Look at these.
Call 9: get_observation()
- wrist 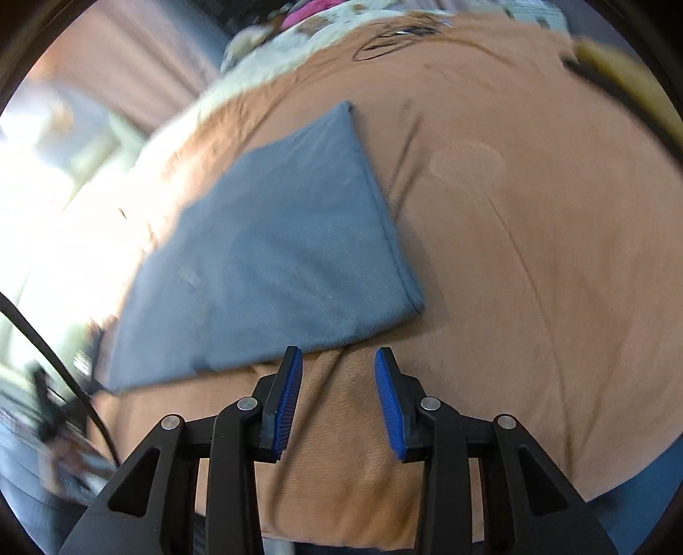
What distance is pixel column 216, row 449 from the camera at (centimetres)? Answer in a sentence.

Relative to the camera, pixel column 216, row 449 sits at a depth of 5.9 centimetres.

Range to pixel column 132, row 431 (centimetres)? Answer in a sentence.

From the viewpoint of this photo, pixel column 132, row 431 is 29.2 centimetres away.

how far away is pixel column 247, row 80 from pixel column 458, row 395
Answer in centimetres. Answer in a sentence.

The estimated distance from pixel column 247, row 80 to pixel column 458, row 395 is 113.8 centimetres.

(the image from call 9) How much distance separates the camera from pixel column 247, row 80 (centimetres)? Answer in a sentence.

Pixel column 247, row 80 sits 75.8 centimetres from the camera.

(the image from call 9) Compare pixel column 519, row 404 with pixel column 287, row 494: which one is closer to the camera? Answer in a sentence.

In the depth comparison of pixel column 519, row 404 and pixel column 287, row 494, the closer one is pixel column 519, row 404.

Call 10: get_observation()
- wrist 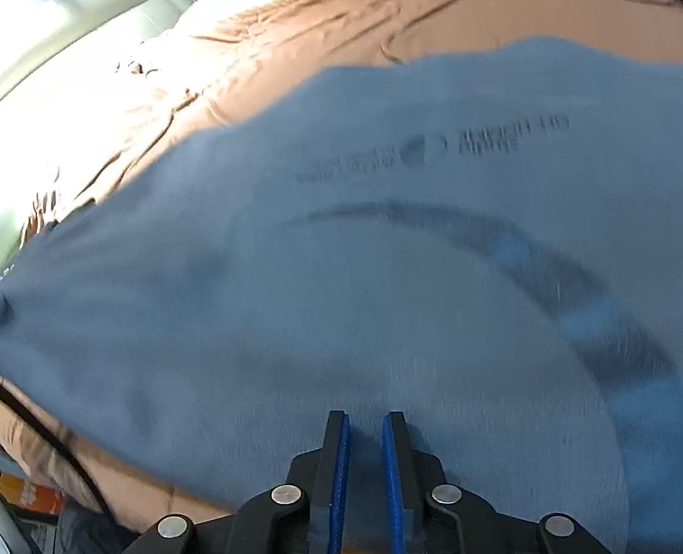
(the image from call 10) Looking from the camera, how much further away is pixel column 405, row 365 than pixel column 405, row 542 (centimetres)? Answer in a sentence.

The front-to-back separation from pixel column 405, row 542 back to pixel column 405, row 365 is 7.1 centimetres.

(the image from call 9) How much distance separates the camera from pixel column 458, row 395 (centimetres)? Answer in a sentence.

The camera's distance to pixel column 458, row 395 comes out to 16.4 centimetres.

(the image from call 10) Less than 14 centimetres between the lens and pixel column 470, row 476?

yes

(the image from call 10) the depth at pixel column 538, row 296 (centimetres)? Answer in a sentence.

The image puts pixel column 538, row 296 at a depth of 13.1 centimetres.

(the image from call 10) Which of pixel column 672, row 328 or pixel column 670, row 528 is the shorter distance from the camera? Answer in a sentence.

Comparing pixel column 672, row 328 with pixel column 670, row 528, the nearer to the camera is pixel column 670, row 528.

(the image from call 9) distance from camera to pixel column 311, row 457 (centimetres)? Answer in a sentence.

The distance from the camera to pixel column 311, row 457 is 18.5 centimetres.

